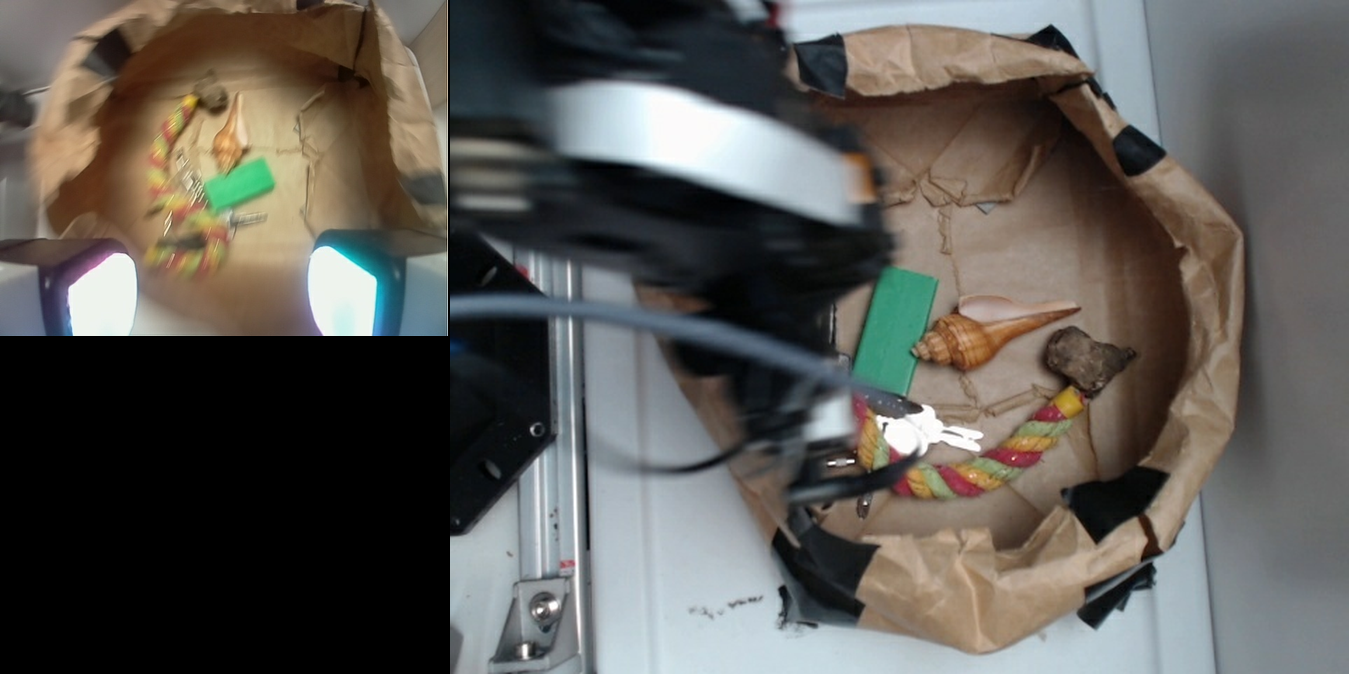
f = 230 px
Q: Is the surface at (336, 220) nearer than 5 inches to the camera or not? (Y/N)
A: N
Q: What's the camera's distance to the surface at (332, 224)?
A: ~8.0 inches
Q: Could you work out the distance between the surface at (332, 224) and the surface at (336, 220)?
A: ~0.2 inches
